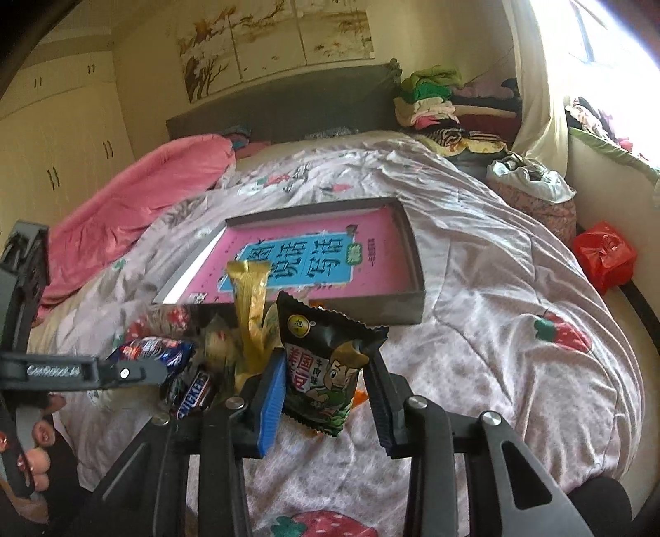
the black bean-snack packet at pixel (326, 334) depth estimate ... 10.7 cm
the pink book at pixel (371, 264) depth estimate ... 28.4 cm
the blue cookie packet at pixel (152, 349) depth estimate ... 16.2 cm
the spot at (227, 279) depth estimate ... 31.6 cm
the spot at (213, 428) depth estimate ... 6.1 cm
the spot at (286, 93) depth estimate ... 162.2 cm
